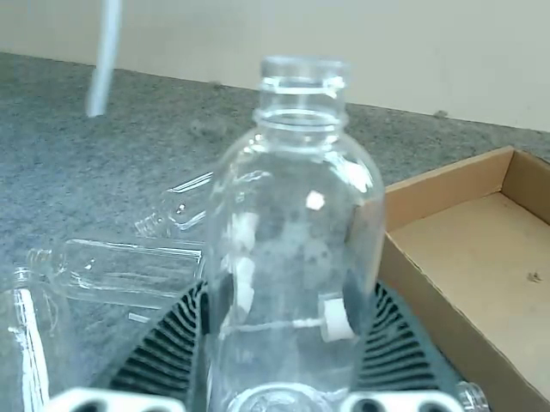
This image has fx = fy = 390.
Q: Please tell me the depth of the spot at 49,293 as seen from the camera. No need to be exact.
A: 25 cm
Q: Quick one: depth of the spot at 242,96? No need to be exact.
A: 47 cm
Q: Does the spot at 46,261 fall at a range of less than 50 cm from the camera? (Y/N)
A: Y
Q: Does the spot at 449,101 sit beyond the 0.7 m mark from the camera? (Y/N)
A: N
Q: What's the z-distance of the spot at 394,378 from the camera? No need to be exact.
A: 10 cm
